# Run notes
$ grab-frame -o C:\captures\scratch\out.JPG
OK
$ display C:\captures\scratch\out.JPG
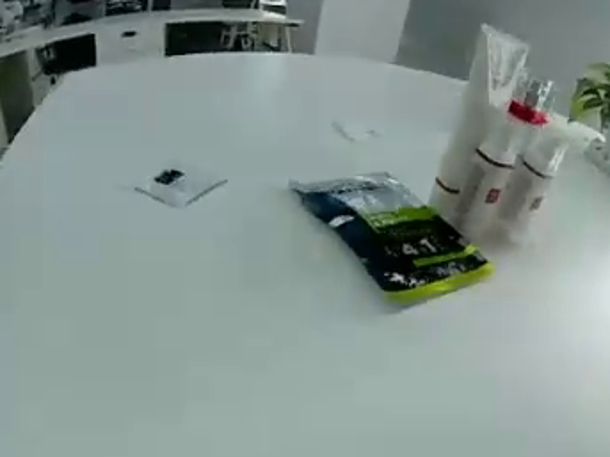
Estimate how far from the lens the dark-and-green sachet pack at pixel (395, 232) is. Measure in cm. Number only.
30.2
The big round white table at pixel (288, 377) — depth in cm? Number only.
18.7
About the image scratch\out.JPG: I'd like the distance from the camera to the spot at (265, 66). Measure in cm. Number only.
75.6
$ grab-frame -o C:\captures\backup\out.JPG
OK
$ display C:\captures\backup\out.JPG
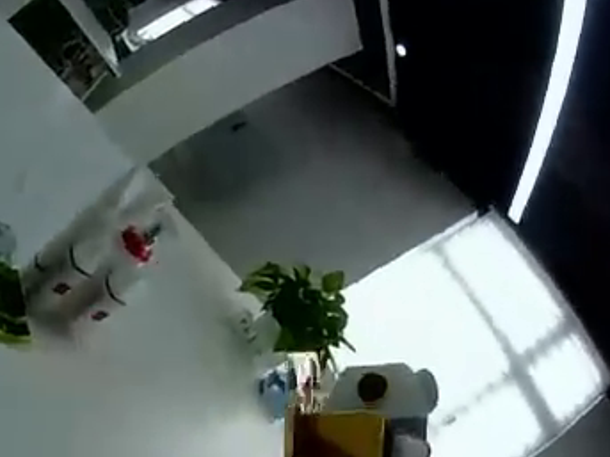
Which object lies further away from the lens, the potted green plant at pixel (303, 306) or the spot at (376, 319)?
spot at (376, 319)
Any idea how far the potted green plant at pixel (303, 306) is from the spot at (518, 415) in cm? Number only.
195.4
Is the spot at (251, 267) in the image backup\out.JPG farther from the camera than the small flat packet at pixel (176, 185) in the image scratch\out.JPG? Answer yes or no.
yes
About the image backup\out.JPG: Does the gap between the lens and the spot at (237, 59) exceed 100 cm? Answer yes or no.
yes
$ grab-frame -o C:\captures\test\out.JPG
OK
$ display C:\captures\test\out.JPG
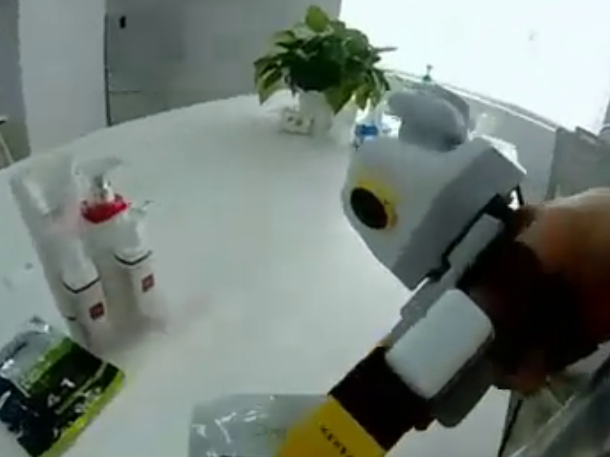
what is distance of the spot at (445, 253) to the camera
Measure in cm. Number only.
15.8
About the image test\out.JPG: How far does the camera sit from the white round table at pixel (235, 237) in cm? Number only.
51.1
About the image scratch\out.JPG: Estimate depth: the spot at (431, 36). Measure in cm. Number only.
294.0
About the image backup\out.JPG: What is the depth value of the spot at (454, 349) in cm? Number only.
231.0
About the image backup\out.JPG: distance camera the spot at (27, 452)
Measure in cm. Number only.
18.8
